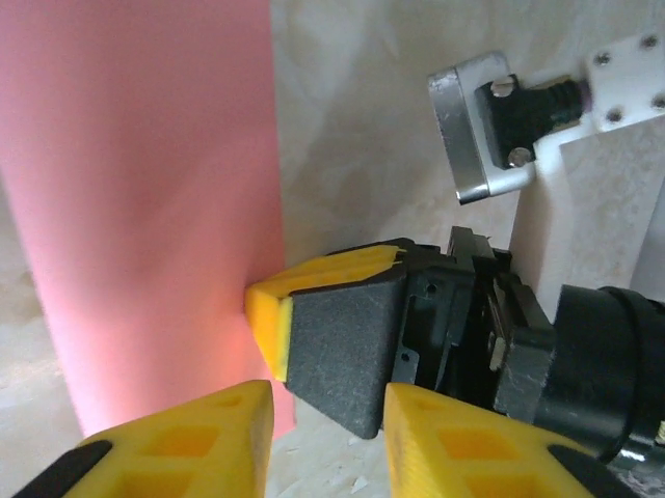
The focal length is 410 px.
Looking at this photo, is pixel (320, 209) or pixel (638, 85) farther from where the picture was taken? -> Of the two, pixel (320, 209) and pixel (638, 85), the farther is pixel (320, 209).
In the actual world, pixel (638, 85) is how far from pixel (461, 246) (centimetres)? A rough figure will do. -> The real-world distance between pixel (638, 85) and pixel (461, 246) is approximately 7 cm.
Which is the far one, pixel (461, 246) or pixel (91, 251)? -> When pixel (461, 246) and pixel (91, 251) are compared by camera distance, the farther is pixel (461, 246).
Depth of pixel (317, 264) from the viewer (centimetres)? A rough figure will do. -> From where the picture was taken, pixel (317, 264) is about 17 cm away.
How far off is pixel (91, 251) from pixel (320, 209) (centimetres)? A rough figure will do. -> The real-world distance between pixel (320, 209) and pixel (91, 251) is approximately 9 cm.
